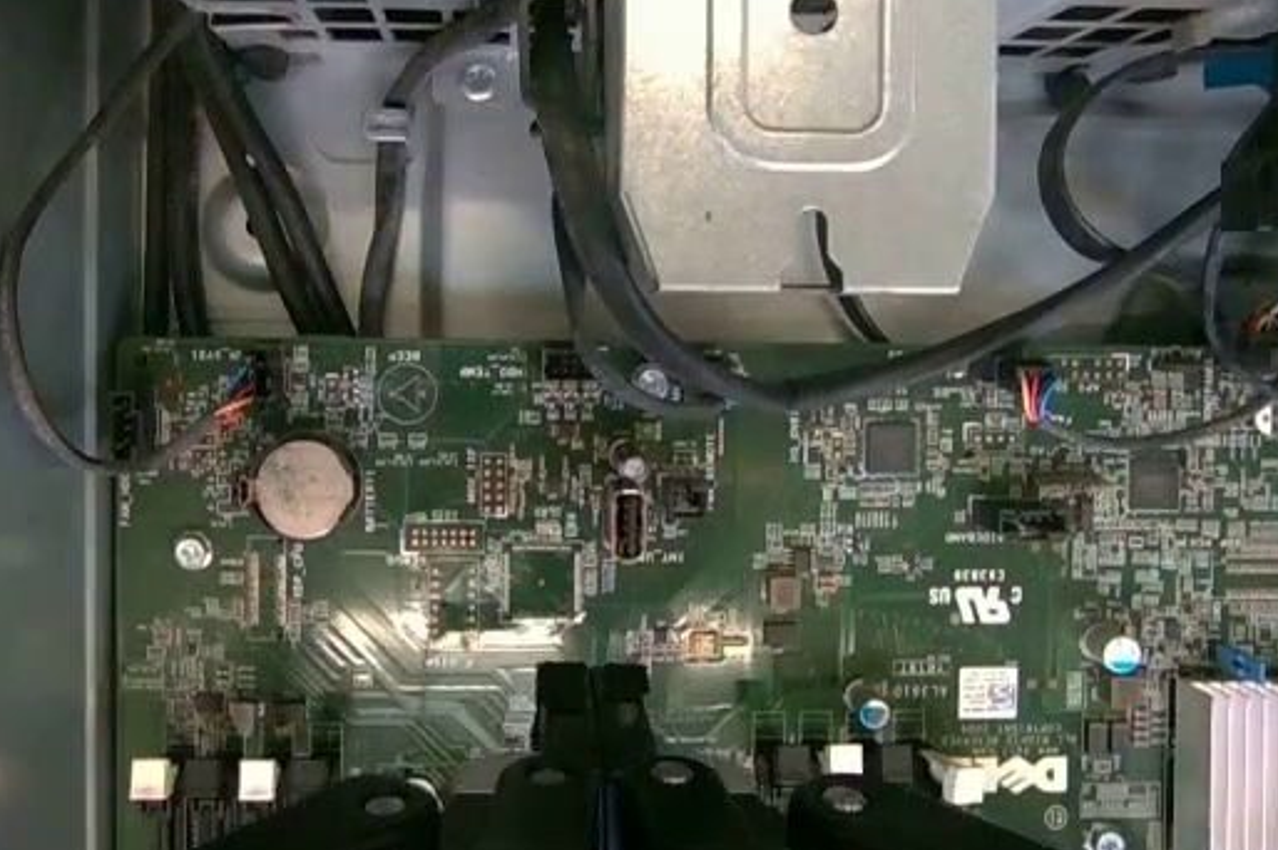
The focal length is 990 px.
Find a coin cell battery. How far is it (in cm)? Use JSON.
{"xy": [304, 488], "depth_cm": 19.8}
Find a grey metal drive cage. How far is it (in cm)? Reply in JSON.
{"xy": [809, 16], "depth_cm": 12.6}
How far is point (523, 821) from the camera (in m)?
0.099
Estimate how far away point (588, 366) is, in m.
0.198
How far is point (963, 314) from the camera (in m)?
0.222
